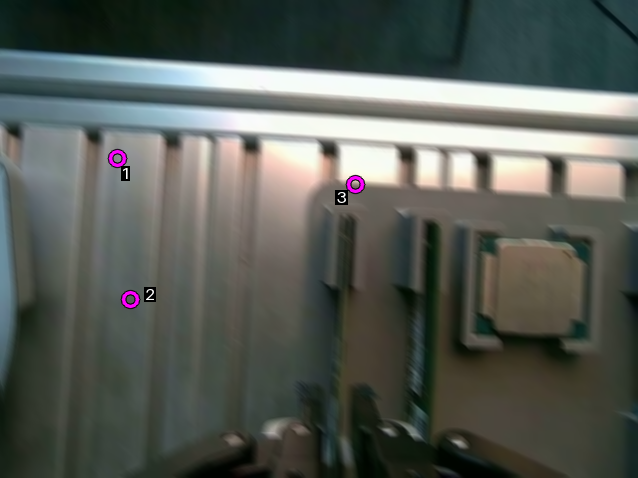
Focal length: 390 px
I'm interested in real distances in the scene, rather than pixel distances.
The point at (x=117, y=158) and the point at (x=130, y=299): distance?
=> Roughly 0.071 m.
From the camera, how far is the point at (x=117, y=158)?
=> Roughly 0.197 m.
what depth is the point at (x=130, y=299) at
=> Roughly 0.195 m.
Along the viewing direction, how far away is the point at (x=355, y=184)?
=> Roughly 0.195 m.
